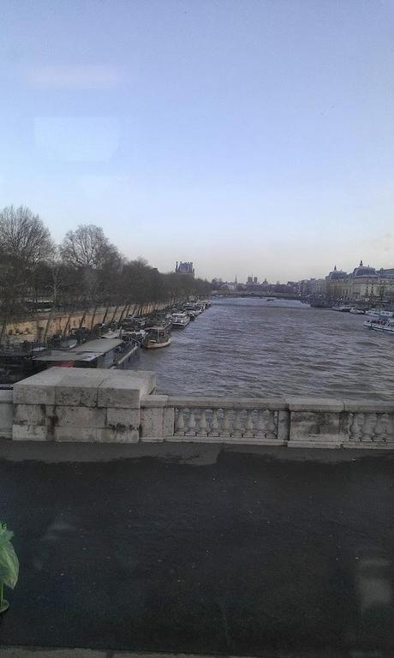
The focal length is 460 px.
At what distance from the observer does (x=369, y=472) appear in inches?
205

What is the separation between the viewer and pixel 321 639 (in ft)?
9.22

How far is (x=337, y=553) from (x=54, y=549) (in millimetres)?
2211

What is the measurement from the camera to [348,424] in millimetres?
5941

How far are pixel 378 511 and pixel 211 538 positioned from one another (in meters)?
1.65

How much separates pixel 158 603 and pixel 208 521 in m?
1.09

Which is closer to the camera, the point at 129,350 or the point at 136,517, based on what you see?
the point at 136,517

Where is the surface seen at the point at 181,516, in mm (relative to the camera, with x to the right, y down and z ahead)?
(-141, 1667, 4141)

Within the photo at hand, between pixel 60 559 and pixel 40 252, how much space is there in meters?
41.1

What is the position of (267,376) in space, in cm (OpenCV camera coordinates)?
(462, 311, 3039)

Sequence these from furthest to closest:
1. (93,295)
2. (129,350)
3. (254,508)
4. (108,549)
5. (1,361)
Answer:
1. (93,295)
2. (129,350)
3. (1,361)
4. (254,508)
5. (108,549)

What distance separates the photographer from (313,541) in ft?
12.6

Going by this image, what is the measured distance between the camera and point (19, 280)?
35.4 m

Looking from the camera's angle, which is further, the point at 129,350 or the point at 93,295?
the point at 93,295

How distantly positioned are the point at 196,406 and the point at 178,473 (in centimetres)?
110

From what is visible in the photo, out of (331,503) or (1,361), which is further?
(1,361)

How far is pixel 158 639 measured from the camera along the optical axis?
109 inches

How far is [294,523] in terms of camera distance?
410 cm

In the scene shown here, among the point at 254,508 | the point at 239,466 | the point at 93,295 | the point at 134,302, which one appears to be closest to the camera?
the point at 254,508

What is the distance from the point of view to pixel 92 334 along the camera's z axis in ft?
138

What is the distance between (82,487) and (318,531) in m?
2.28

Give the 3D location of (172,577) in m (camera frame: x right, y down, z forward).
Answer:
(-0.17, 1.77, 3.32)

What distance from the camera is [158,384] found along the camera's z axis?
27.8 m
